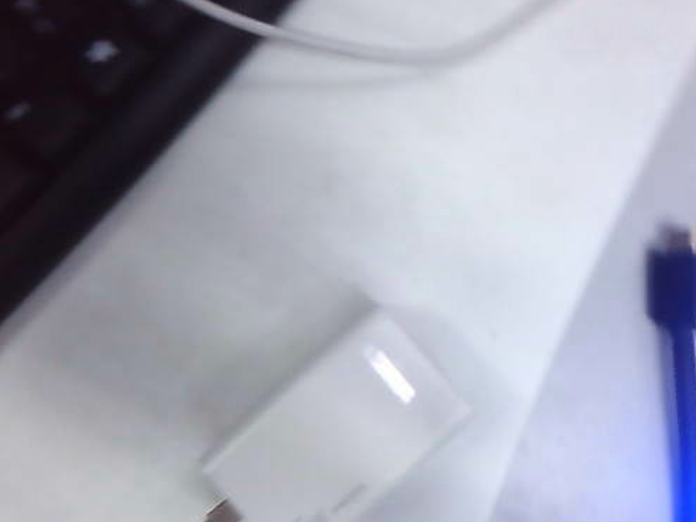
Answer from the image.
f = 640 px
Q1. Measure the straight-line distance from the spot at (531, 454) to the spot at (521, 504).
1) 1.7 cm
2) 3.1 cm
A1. 1

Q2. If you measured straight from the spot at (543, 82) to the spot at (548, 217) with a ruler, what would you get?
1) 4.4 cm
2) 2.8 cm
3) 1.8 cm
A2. 1

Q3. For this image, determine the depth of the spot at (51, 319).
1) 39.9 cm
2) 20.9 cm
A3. 2

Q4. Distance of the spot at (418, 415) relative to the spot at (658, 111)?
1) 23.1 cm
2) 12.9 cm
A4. 2

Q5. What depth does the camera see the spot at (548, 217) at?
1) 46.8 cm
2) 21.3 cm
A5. 2

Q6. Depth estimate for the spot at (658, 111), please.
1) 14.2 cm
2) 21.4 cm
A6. 2

